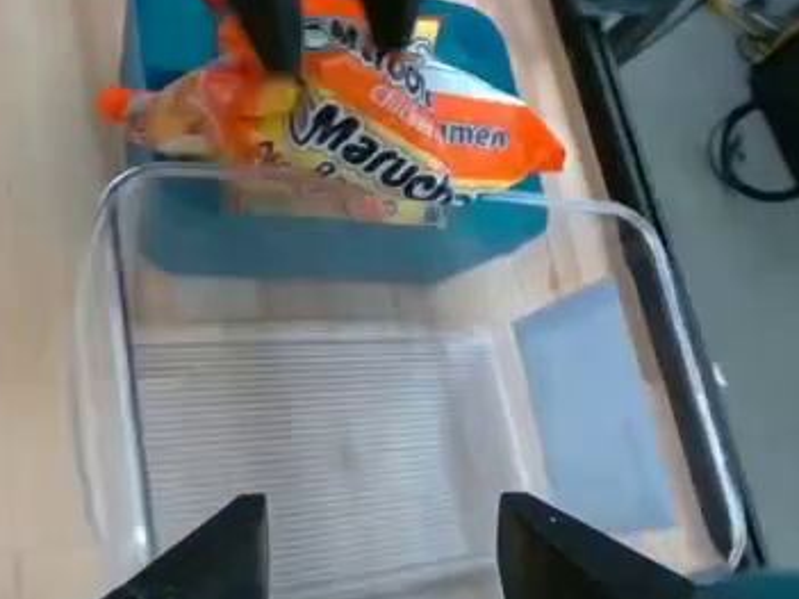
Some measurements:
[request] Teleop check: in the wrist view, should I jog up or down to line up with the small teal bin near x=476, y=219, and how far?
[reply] up: 1.4 cm
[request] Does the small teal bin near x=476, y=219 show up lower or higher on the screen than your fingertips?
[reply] higher
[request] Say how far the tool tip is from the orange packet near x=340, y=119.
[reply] about 14.5 cm
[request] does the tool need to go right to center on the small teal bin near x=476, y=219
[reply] yep
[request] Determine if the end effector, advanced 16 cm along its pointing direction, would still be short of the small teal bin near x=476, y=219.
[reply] yep
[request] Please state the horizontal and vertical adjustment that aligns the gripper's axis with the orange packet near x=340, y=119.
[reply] left: 0.6 cm, then up: 5.5 cm
